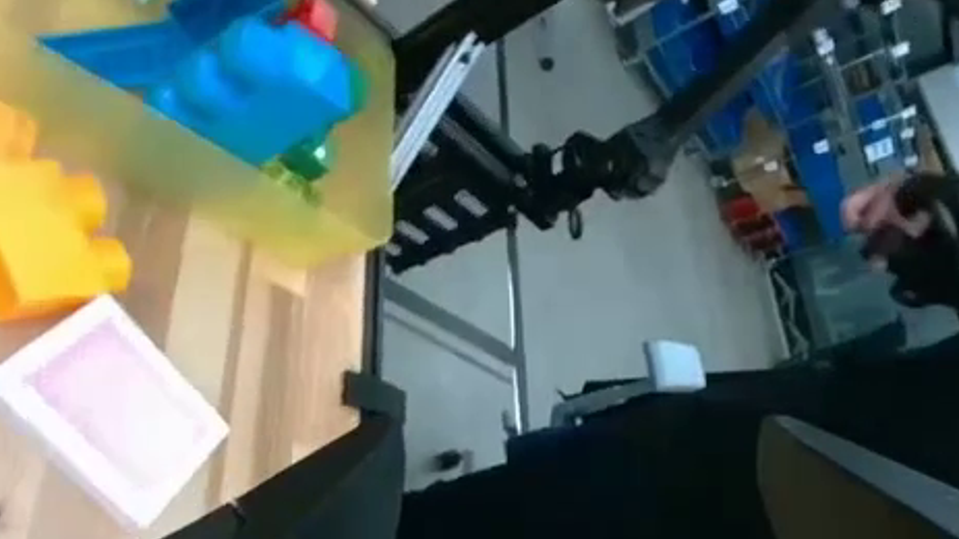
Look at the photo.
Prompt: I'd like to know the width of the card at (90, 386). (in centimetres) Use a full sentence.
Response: The real-world width of the card at (90, 386) is close to 9.1 centimetres.

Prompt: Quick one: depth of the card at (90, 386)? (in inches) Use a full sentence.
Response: From where the picture was taken, the card at (90, 386) is about 11.8 inches away.

